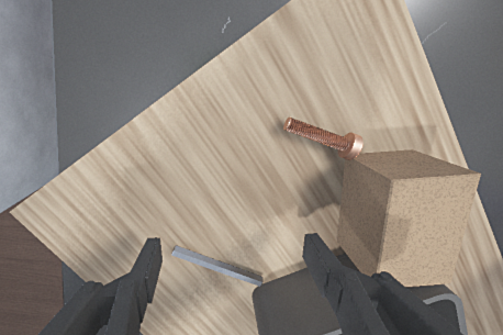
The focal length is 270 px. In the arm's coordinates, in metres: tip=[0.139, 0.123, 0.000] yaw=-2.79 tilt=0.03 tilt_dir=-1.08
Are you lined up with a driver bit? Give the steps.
Driver bit: at (216, 265)
Going straight down, the gripper lands at: (229, 219)
Gap right in the image: about -0.009 m
Gap up in the image: about -0.031 m
Image right, in the arm's axes = (cos(yaw), sin(yaw)) = (cos(-2.79), sin(-2.79)) = (-0.939, -0.344)
Image up, in the arm's axes = (-sin(yaw), cos(yaw)) = (0.344, -0.939)
Move = gap right * image right + gap up * image up = -0.009 * (-0.939, -0.344) + (-0.031) * (0.344, -0.939) = (-0.002, 0.032) m
New position = tip + move = (0.139, 0.123) + (-0.002, 0.032) = (0.137, 0.155) m
Distance to move = sqrt((-0.002)^2 + 0.032^2) = 0.032 m
Lined up (within 0.02 m)? 0.032 >= 0.02, so no
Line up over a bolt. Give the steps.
Bolt: at (344, 145)
Going straight down, the gripper lands at: (229, 219)
Gap right in the image: about 0.064 m
Gap up in the image: about 0.052 m
Image right, in the arm's axes = (cos(yaw), sin(yaw)) = (cos(-2.79), sin(-2.79)) = (-0.939, -0.344)
Image up, in the arm's axes = (-sin(yaw), cos(yaw)) = (0.344, -0.939)
Move = gap right * image right + gap up * image up = 0.064 * (-0.939, -0.344) + 0.052 * (0.344, -0.939) = (-0.042, -0.071) m
New position = tip + move = (0.139, 0.123) + (-0.042, -0.071) = (0.097, 0.052) m
Distance to move = sqrt((-0.042)^2 + (-0.071)^2) = 0.082 m
Already lined up (within 0.02 m)? 0.082 >= 0.02, so no
